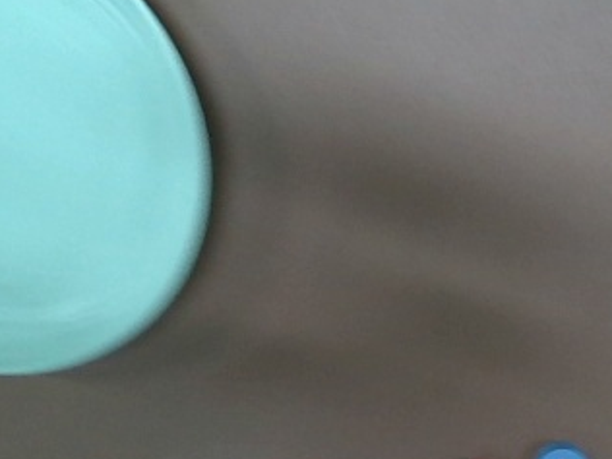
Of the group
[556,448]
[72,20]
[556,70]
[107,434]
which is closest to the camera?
[556,70]

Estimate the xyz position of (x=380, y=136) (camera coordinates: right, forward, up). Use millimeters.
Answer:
(33, 329, 40)

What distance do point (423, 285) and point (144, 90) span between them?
0.484ft

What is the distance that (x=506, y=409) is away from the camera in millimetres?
352

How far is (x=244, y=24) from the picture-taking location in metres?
0.33

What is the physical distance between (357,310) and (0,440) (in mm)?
196

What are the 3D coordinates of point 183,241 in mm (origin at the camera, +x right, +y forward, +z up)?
(-52, 337, -6)

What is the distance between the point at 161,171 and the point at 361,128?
8.8 cm

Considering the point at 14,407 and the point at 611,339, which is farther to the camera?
the point at 14,407

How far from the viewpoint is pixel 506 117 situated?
0.32 meters

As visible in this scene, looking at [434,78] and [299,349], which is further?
[299,349]

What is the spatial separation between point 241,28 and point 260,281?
0.11 m

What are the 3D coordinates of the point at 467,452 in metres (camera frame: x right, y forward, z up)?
(0.080, 0.361, -0.111)

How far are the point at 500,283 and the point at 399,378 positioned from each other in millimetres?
67

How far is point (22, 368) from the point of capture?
357mm

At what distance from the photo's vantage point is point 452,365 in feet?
1.15

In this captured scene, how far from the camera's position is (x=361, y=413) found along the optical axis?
0.36 metres

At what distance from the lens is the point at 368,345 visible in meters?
0.35

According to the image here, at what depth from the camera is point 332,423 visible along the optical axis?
0.37 m

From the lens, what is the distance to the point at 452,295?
0.34 meters

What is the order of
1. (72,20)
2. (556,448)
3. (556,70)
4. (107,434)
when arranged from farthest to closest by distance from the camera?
(107,434) > (556,448) > (72,20) > (556,70)

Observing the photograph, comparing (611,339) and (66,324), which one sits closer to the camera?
(611,339)

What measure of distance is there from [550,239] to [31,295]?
241 millimetres
